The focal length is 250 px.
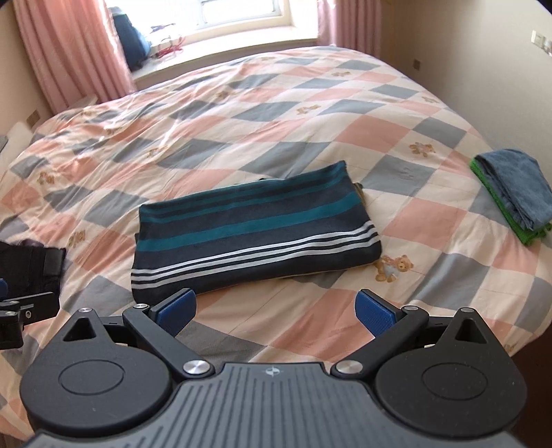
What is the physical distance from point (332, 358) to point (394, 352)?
0.327 m

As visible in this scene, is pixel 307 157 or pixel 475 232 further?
pixel 307 157

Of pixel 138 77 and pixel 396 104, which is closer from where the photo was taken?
pixel 396 104

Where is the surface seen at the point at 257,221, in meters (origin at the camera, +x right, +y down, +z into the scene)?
(-0.031, -0.022, 0.487)

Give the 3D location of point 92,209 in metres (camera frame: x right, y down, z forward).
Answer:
(-0.517, -0.069, 0.601)

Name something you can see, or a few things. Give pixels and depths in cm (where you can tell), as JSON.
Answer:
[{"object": "window sill", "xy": [213, 52]}, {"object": "checked bedspread", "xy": [397, 144], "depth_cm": 58.8}]

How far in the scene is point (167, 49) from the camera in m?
1.680

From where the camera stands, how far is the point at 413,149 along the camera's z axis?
1.902 feet

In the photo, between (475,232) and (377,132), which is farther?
(377,132)

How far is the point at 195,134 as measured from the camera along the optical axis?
28.88 inches

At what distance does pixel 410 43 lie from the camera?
1.509m

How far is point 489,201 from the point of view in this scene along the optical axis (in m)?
0.480

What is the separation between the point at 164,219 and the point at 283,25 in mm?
2537

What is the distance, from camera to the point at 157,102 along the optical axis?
2.976ft

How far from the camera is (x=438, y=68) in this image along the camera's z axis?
1.362 meters

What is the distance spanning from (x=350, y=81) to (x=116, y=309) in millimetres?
1049

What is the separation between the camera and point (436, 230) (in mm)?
453

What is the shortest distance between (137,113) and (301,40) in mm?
1458
